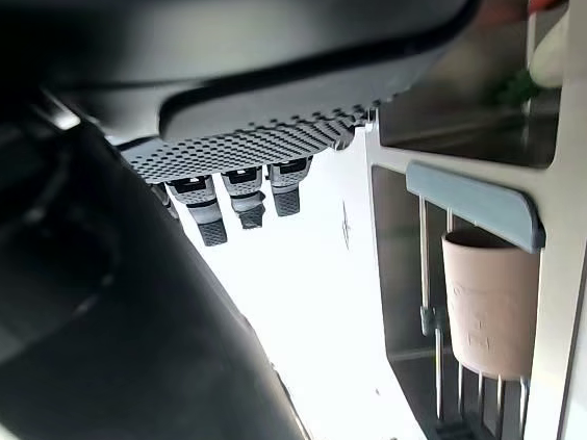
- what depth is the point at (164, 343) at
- Roughly 5.9cm
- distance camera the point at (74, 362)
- Roughly 5.1cm
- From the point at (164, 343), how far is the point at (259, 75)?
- Roughly 5.5cm
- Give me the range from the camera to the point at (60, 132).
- Roughly 5.2cm
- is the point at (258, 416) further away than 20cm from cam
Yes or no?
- No
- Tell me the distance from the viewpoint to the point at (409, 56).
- Roughly 6.7cm
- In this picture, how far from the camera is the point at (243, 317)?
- Roughly 8.1cm
